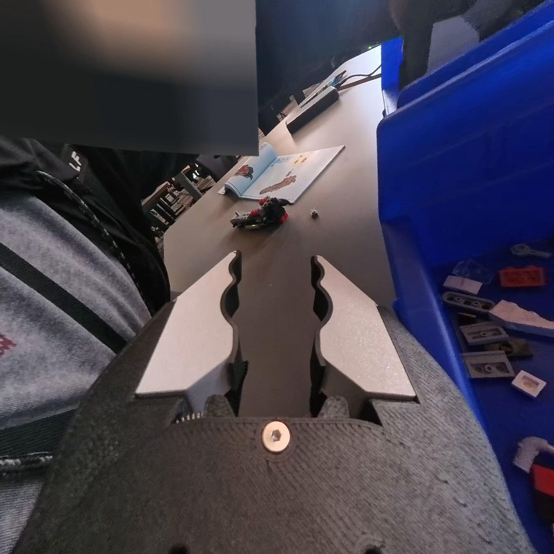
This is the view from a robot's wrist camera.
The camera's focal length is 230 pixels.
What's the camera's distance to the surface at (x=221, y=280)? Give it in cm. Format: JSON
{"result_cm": 10.7}

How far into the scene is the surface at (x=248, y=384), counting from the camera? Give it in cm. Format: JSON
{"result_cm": 19.3}

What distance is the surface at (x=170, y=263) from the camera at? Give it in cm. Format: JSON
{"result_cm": 49.8}

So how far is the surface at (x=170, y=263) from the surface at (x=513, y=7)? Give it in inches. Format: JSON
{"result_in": 20.9}

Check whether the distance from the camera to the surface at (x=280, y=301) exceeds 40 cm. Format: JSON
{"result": false}

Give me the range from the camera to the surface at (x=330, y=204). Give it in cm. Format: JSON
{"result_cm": 28.6}

